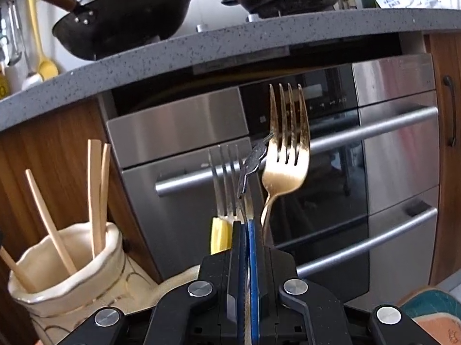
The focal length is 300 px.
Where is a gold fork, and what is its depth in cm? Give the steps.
Pixel: (286, 166)
Edge pixels: (266, 159), (308, 162)
Size in pixels = √((308 − 266)² + (162 − 159)²) = 42 px
True size ≈ 2.4 cm
Distance = focal length × true size ÷ size in pixels = 300 × 2.4 ÷ 42 = 17.1 cm
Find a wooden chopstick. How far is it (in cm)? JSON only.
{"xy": [8, 260], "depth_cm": 13.0}
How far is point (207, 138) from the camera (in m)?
0.436
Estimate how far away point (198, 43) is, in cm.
37.4
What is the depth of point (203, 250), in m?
0.476
